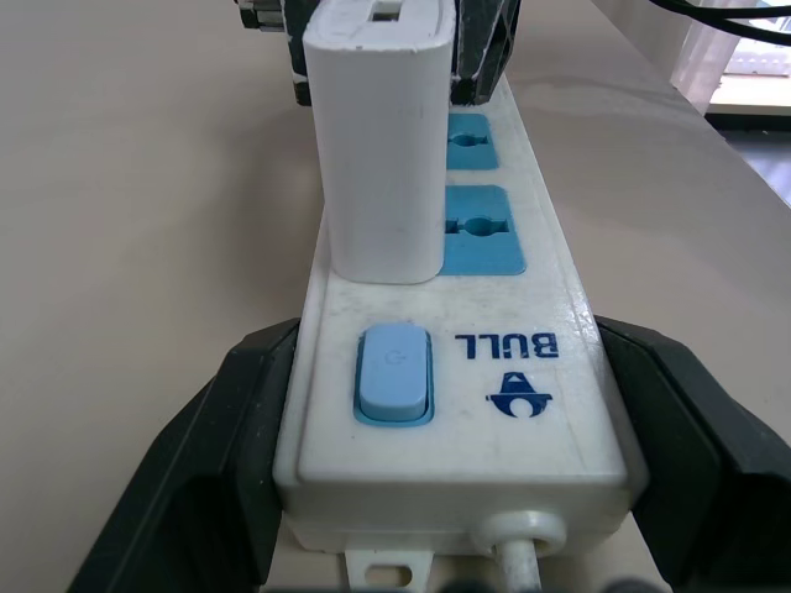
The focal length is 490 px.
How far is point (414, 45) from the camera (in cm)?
6.8
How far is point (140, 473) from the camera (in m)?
0.061
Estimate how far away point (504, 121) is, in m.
0.150
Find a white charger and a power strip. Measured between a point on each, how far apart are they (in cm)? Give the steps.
White charger: at (377, 137), depth ~ 7.5 cm
Power strip: at (450, 407), depth ~ 7.9 cm
Offset across the image ~ 4.4 cm
Depth offset = 7.9 - 7.5 = 0.4 cm
Total distance = sqrt(offset across the image**2 + depth offset**2) = sqrt(4.4**2 + 0.4**2) = 4.4 cm
